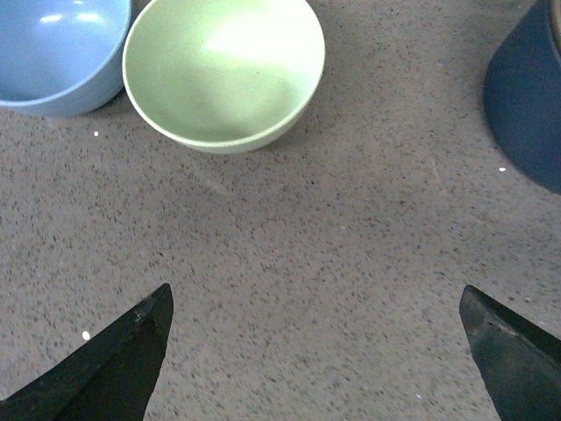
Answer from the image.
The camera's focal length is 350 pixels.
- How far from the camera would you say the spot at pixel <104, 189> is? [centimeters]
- Roughly 27.2 centimeters from the viewpoint.
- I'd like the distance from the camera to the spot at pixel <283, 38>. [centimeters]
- I'd estimate 26.6 centimeters.
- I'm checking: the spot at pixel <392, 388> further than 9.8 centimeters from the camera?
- yes
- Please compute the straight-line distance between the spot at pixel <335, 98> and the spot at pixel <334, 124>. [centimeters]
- They're about 2.3 centimeters apart.
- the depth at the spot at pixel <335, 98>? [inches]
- I'd say 11.1 inches.
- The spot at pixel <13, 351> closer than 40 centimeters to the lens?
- yes
